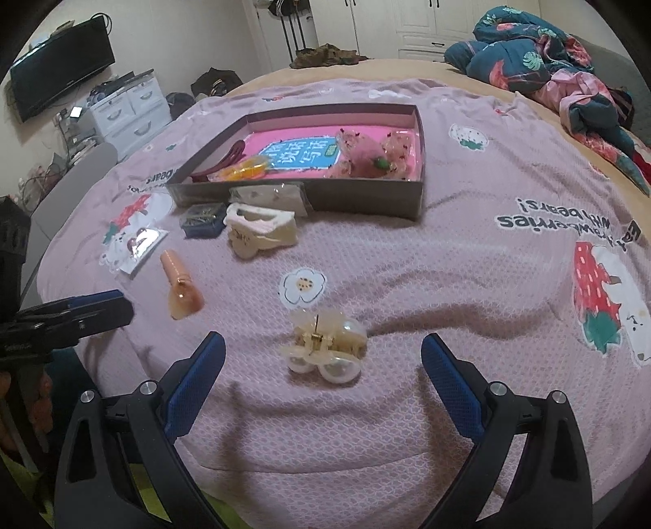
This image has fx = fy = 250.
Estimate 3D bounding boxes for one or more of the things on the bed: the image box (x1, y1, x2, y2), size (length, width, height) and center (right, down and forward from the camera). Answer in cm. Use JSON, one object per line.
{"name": "white plastic hair clip", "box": [281, 309, 367, 384], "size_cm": [5.6, 3.6, 2.2], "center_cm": [-0.6, 4.4, 13.4]}

